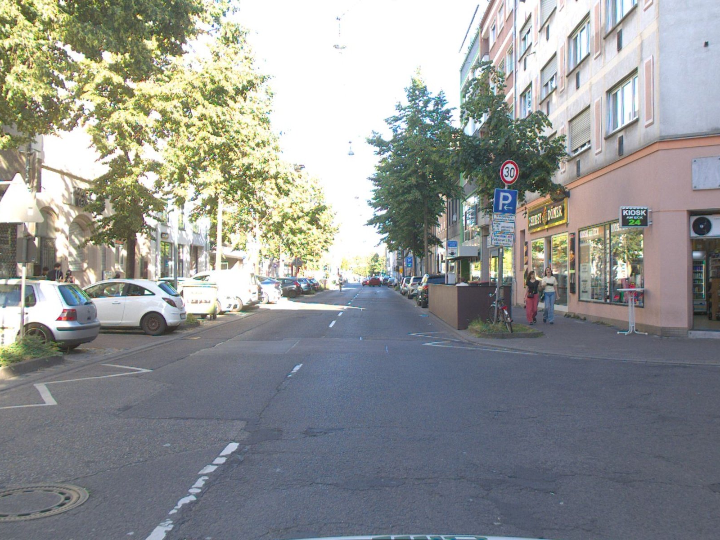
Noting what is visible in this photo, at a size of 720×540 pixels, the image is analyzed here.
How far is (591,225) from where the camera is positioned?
22646 millimetres

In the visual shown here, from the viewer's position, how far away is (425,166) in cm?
4741

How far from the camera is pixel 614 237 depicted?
21.0m

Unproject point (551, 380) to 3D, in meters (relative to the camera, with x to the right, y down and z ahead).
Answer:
(2.98, 1.63, 11.16)

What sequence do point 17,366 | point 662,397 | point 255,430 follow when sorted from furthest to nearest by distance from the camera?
point 17,366, point 662,397, point 255,430

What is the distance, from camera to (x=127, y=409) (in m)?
8.85

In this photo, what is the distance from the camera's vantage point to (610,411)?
8.65m

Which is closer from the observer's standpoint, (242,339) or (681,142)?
(681,142)

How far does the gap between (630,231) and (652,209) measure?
6.03 feet

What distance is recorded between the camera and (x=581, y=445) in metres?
6.79

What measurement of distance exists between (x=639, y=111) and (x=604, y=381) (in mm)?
10040

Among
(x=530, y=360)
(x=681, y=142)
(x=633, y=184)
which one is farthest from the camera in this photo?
(x=633, y=184)

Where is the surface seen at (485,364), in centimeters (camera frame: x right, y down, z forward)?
(232, 167, 1339)

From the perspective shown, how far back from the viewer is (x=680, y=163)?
16976 millimetres

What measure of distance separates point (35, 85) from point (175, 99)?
33.2 feet

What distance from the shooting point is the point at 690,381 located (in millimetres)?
10916

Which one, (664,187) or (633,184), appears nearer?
(664,187)

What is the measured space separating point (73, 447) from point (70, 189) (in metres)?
25.7

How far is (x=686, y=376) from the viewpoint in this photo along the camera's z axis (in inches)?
456

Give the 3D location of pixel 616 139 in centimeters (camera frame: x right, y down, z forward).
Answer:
(733, -355, 2047)

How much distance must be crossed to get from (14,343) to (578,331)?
13.7 meters

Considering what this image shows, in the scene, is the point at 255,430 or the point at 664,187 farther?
the point at 664,187

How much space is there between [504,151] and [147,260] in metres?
26.4
